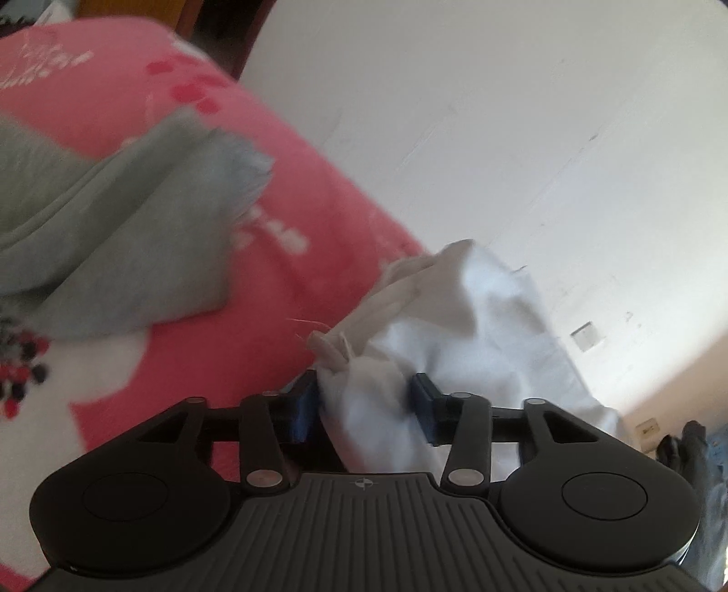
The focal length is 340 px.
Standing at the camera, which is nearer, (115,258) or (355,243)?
(115,258)

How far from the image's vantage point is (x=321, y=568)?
40 millimetres

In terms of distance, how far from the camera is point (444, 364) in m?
0.14

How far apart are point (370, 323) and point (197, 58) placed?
0.50 m

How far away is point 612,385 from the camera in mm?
999

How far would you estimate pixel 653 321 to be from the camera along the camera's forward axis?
827 millimetres

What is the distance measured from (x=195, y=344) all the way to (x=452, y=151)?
3.189 feet

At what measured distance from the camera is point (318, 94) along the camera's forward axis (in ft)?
3.48

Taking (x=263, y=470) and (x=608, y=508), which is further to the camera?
(x=263, y=470)

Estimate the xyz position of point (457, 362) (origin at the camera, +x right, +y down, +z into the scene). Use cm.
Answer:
(3.7, 2.8, 13.9)

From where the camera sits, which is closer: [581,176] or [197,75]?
[197,75]

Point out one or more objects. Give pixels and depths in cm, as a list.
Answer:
- white garment (455, 328): 14.3 cm
- white wall (500, 136): 84.2 cm
- grey-green garment (113, 241): 13.1 cm
- blanket (282, 283): 21.5 cm

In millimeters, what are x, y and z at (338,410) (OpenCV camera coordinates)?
(-11, 42, 120)

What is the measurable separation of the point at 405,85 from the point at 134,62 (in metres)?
0.83

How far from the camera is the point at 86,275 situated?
11.9cm

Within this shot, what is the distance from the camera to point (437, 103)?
2.904 feet

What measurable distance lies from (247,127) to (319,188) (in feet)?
0.37

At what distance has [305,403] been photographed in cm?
10.4
